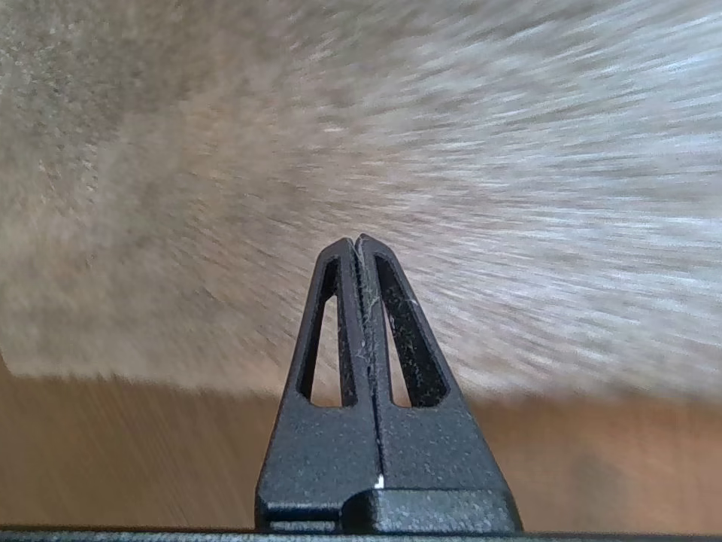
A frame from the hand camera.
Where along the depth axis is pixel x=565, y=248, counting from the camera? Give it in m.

0.141 m

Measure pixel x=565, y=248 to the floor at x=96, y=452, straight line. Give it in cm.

31.3 cm

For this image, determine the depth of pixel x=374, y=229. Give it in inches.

6.4 in

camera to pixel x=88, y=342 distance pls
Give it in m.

0.253 m

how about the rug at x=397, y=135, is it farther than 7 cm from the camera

yes

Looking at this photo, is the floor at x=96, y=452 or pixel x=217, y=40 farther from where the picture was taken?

the floor at x=96, y=452

